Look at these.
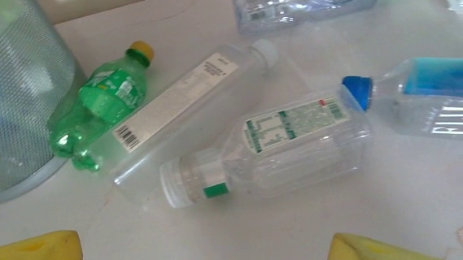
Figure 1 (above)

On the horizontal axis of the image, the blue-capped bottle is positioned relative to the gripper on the right.
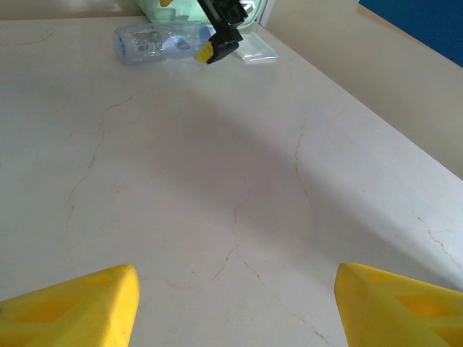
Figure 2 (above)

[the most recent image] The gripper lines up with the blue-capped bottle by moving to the left.
